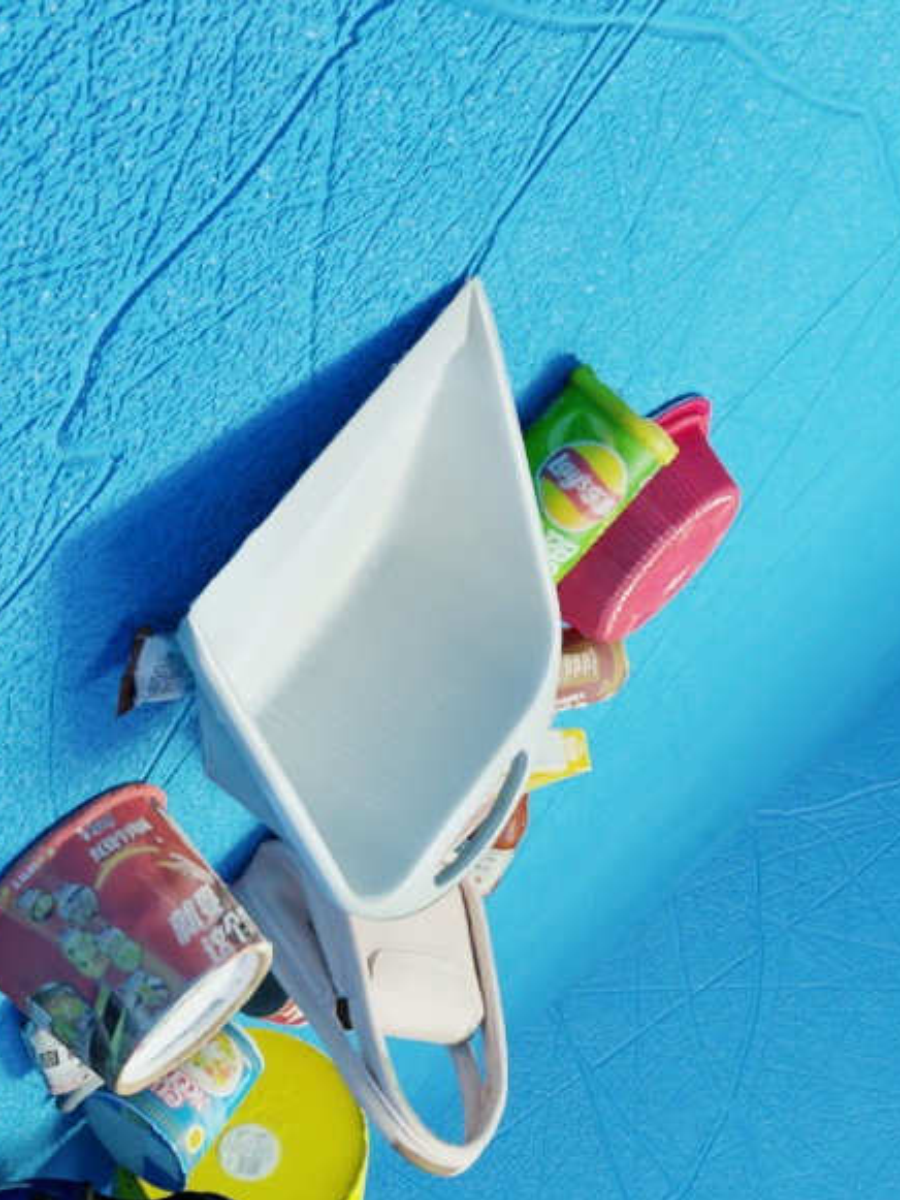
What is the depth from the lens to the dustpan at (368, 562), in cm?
88.7
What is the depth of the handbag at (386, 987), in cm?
124.3
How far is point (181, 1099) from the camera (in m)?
1.331
